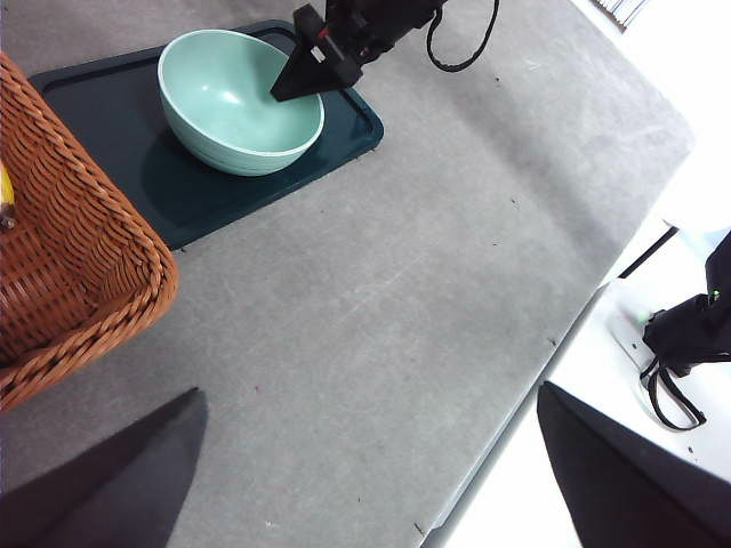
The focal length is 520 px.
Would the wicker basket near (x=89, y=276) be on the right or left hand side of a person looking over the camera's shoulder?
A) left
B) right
A)
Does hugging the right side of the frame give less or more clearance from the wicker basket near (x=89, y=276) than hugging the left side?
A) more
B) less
A)
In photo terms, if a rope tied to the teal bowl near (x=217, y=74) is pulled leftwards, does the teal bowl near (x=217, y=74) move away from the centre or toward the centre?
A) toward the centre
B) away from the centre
B)
